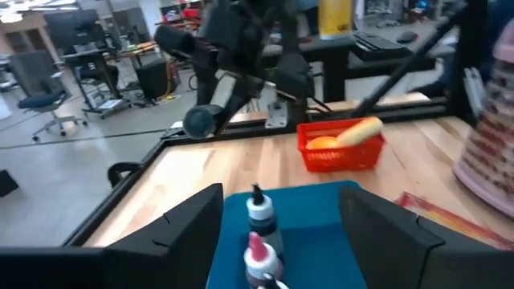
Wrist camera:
* **finger alignment to the pink cap seen at (258, 248):** left 11 mm / down 101 mm
* **range to the pink cap seen at (258, 248):** 221 mm
